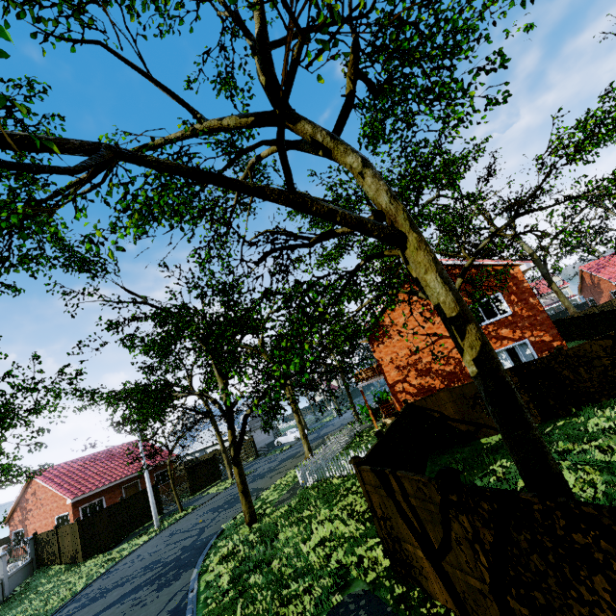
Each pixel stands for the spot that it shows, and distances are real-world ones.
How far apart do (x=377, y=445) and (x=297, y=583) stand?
4.16 metres

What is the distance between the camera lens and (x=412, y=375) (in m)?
20.0

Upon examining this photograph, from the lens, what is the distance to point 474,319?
4863 mm

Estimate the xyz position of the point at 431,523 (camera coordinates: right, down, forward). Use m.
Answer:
(2.17, 3.77, 5.40)

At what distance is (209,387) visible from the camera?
758 inches

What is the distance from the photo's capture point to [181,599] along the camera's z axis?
33.9 ft

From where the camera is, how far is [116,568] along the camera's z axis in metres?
16.4

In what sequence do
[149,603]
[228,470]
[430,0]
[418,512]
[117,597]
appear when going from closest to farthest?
1. [418,512]
2. [430,0]
3. [149,603]
4. [117,597]
5. [228,470]

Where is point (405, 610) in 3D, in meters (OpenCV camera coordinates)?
(1.92, 5.95, 6.05)

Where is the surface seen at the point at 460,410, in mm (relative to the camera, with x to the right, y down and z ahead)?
(6888, 4628, 13906)

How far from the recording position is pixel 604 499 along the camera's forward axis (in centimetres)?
658

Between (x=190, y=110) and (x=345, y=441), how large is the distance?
2306 cm

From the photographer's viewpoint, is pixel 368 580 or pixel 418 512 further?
pixel 368 580

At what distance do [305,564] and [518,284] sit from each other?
58.0 ft

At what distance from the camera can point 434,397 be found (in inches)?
567

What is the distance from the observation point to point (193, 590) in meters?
10.5

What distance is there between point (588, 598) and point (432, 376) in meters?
17.0

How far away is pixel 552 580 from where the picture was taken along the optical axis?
3.56 m

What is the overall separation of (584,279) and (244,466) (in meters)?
49.6

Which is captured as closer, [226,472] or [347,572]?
[347,572]

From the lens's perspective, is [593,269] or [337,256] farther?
[593,269]

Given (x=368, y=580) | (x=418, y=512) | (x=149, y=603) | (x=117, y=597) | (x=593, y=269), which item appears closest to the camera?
(x=418, y=512)

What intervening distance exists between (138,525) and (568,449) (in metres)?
27.7
